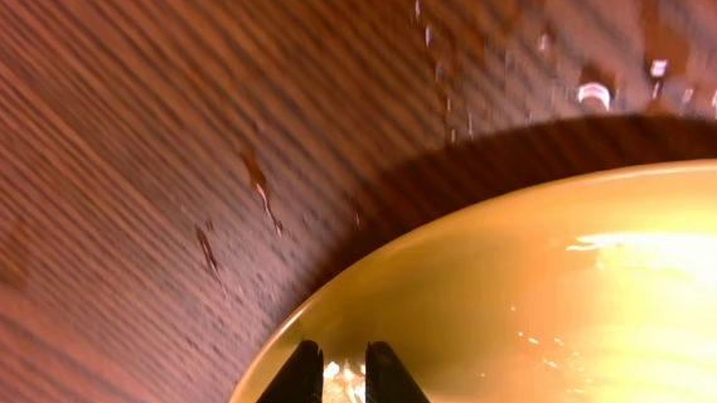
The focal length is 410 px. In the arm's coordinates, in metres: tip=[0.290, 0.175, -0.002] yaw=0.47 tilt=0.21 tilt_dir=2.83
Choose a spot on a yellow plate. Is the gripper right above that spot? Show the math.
Yellow plate: pixel (553, 304)
Where the gripper would land: (343, 352)
Offset right in the picture ≈ 0.046 m
Offset up in the picture ≈ 0.017 m
Picture right, in the arm's axes = (cos(yaw), sin(yaw)) = (cos(0.47), sin(0.47)) = (0.892, 0.453)
Picture up, in the arm's axes = (-sin(yaw), cos(yaw)) = (-0.453, 0.892)
Move = offset right × picture right + offset up × picture up = 0.046 × (0.892, 0.453) + 0.017 × (-0.453, 0.892) = (0.033, 0.036) m
Target = tip + move = (0.290, 0.175) + (0.033, 0.036) = (0.323, 0.211) m
Length of the move = √(0.033² + 0.036²) = 0.049 m
Lined up (within 0.02 m)? 0.049 ≥ 0.02, so no
